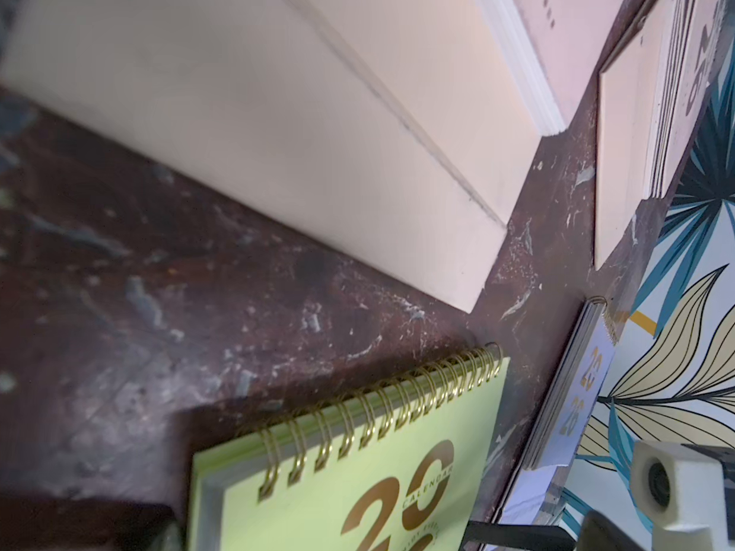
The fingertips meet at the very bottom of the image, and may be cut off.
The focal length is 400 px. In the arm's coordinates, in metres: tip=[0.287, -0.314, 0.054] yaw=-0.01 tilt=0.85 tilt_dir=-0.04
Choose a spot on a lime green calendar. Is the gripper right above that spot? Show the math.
Lime green calendar: pixel (330, 503)
Going straight down, the gripper lands at: (320, 477)
Error right in the image ≈ 0.002 m
Error up in the image ≈ -0.013 m
Image right, in the arm's axes = (cos(yaw), sin(yaw)) = (cos(-0.01), sin(-0.01)) = (1.000, -0.010)
Image up, in the arm's axes = (-sin(yaw), cos(yaw)) = (0.010, 1.000)
Move = error right × image right + error up × image up = 0.002 × (1.000, -0.010) + (-0.013) × (0.010, 1.000) = (0.002, -0.013) m
Target = tip + move = (0.287, -0.314) + (0.002, -0.013) = (0.289, -0.327) m
Length of the move = √(0.002² + (-0.013)²) = 0.013 m
Lined up (within 0.02 m)? 0.013 < 0.02, so yes
